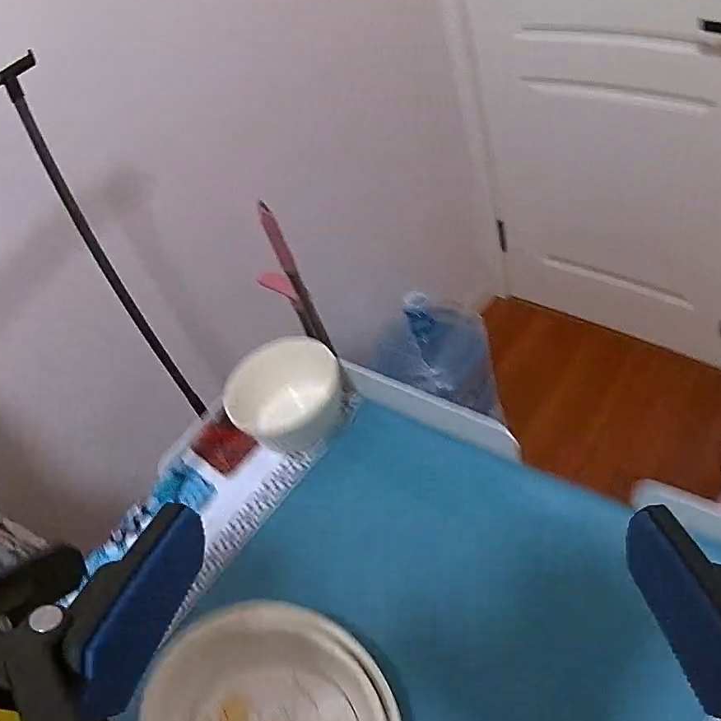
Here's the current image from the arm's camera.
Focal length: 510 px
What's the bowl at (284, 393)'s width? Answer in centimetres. The bowl at (284, 393): about 10.7 centimetres.
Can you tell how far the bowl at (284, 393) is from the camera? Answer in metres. Looks like 0.478 metres.
